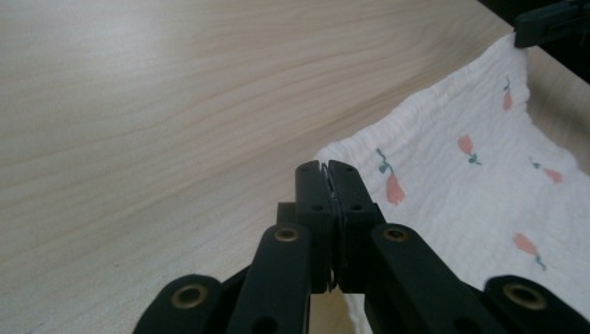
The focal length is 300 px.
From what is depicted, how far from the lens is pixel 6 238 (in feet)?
0.352

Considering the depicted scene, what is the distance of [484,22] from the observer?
1.390 ft

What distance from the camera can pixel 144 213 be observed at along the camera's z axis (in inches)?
5.02

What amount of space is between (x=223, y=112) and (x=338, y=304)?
0.117m

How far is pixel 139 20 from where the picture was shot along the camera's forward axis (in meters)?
0.193

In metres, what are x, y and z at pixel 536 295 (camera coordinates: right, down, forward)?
(0.044, 0.023, 0.054)

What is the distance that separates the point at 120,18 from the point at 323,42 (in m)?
0.148

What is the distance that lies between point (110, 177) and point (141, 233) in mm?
30

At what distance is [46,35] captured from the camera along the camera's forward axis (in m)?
0.162

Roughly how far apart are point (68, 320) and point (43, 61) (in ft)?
0.421

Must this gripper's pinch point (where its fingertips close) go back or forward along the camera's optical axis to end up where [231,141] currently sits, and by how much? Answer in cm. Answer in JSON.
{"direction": "forward", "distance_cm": 5.0}

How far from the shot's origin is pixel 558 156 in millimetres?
265

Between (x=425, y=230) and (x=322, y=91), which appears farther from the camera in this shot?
(x=322, y=91)

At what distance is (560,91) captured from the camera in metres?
0.372

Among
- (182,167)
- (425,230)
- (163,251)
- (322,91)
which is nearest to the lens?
(163,251)

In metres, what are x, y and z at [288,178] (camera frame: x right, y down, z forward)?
(-0.003, 0.006, 0.162)

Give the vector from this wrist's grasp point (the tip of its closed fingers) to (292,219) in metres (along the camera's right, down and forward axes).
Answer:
(-0.010, 0.007, -0.029)

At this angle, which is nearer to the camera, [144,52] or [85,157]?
[85,157]

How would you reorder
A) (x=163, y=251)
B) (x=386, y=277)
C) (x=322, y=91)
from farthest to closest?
(x=322, y=91) > (x=163, y=251) > (x=386, y=277)

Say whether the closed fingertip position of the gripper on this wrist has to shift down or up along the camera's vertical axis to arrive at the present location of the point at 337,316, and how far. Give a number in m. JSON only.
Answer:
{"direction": "down", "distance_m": 0.057}

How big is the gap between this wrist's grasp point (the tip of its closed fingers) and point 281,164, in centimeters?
5.6

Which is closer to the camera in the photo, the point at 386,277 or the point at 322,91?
the point at 386,277

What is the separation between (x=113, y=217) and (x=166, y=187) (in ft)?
0.080

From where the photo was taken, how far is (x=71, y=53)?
6.33 inches

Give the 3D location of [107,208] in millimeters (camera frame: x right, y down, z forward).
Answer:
(-77, 17, 124)

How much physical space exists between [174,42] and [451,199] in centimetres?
20.2

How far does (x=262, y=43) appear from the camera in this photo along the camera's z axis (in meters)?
0.221
